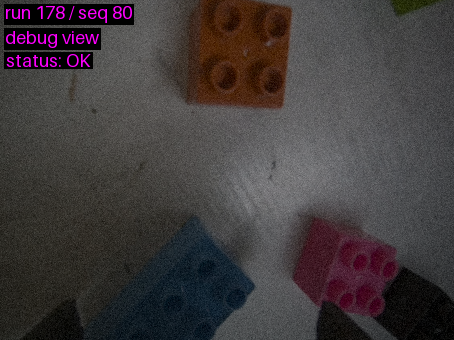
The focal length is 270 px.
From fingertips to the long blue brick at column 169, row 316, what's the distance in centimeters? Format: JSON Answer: {"answer_cm": 1.0}
